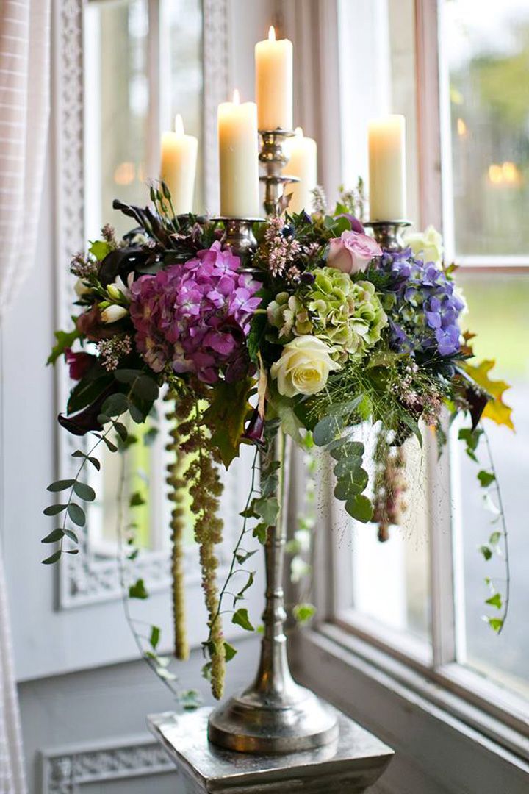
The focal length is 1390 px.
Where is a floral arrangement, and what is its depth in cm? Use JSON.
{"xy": [266, 369], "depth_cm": 141.6}
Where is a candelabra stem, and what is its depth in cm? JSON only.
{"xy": [275, 683], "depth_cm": 159.4}
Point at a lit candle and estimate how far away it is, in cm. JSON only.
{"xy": [238, 159], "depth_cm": 145.5}
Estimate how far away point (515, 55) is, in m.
1.704
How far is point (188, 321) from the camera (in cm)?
137.2
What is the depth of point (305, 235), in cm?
144.5
